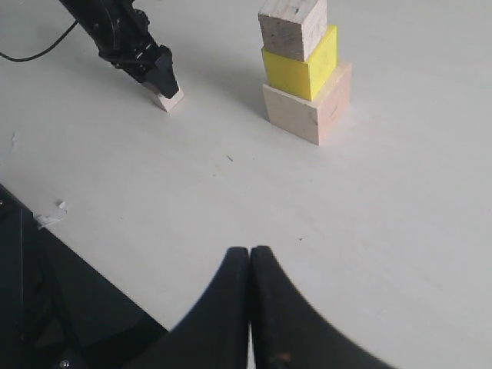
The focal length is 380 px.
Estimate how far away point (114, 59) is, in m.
0.49
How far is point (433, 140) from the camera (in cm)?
47.0
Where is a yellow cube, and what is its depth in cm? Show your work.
Pixel: (300, 78)
Opposite edges: (268, 80), (337, 57)
Size in the image = sqrt((337 - 268)^2 + (80 - 57)^2) = 73 px
Real size: about 8.3 cm
Distance from the camera = focal length * real size / size in the image = 380 * 8.3 / 73 = 43.2 cm
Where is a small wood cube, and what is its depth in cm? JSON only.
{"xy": [293, 24], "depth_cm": 35.8}
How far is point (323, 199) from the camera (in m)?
0.46
